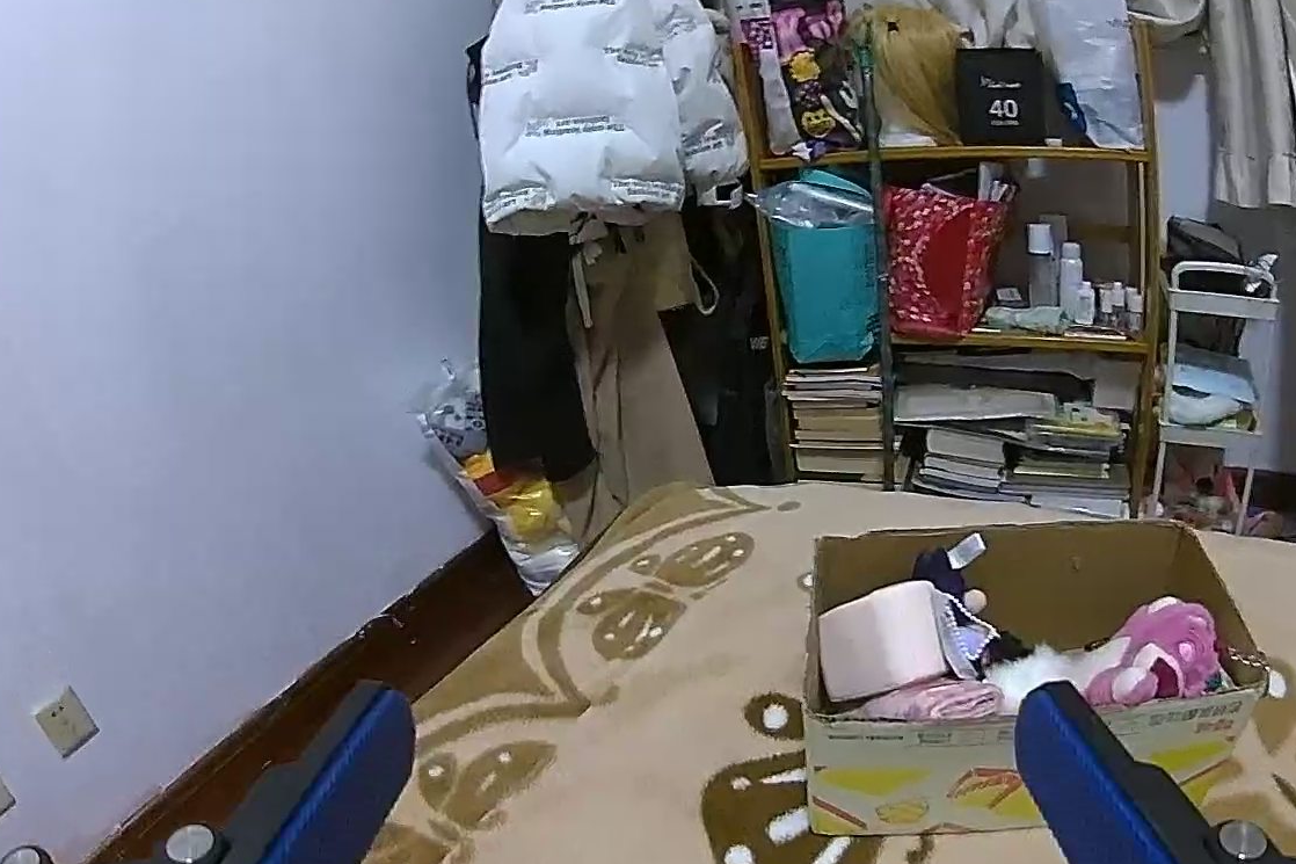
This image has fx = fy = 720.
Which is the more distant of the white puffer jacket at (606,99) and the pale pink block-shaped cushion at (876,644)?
the white puffer jacket
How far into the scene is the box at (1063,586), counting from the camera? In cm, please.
42.4 centimeters
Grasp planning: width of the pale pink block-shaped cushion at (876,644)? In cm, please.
5.1 centimeters
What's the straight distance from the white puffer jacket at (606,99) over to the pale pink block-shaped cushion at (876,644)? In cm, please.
85.7 centimeters
